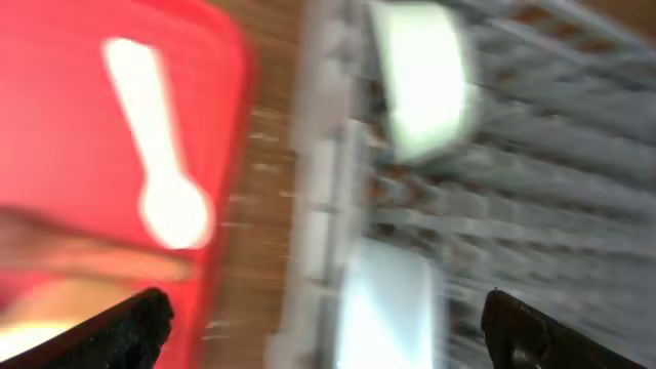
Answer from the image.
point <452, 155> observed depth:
343 mm
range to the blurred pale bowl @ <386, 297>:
186 mm
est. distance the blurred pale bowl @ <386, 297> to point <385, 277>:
13 mm
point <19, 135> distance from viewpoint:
222 mm
